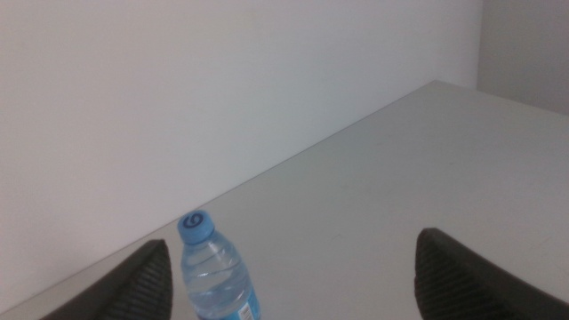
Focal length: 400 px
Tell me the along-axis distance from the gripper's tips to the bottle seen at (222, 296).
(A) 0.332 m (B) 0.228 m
B
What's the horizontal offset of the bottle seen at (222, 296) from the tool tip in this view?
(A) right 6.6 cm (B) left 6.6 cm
B
